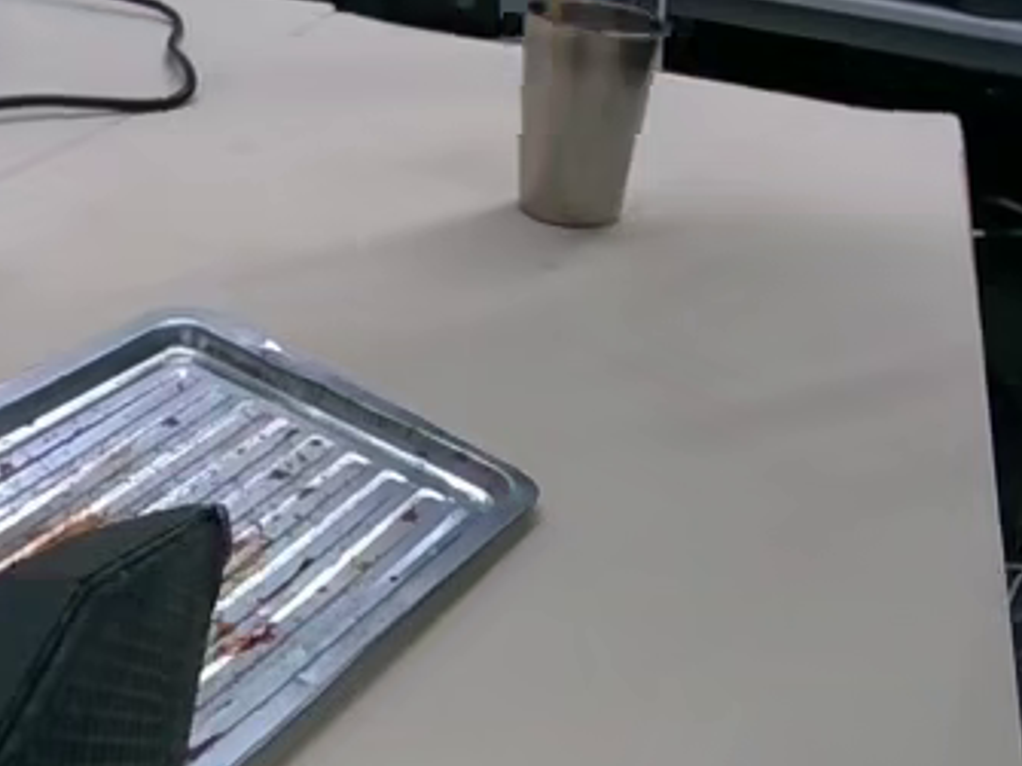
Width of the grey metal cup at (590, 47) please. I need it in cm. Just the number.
5.2
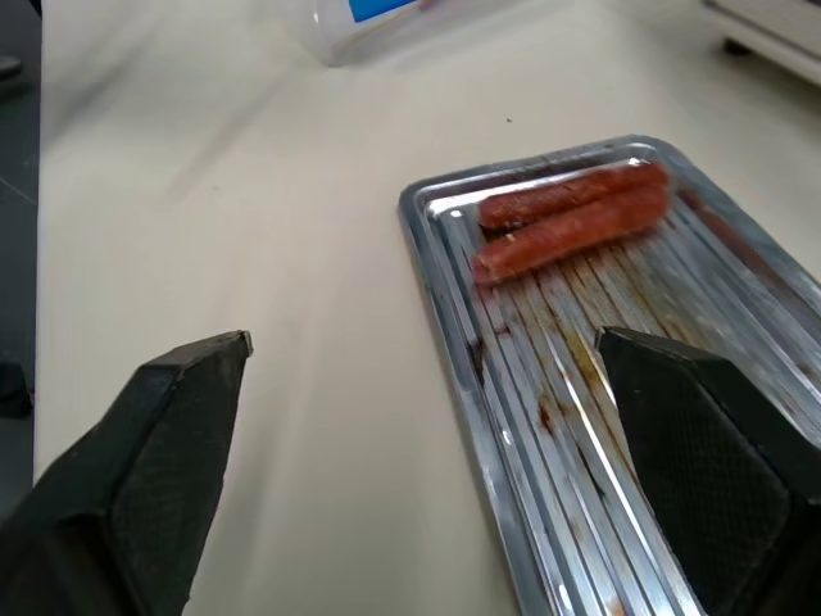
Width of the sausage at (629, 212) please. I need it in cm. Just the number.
1.7
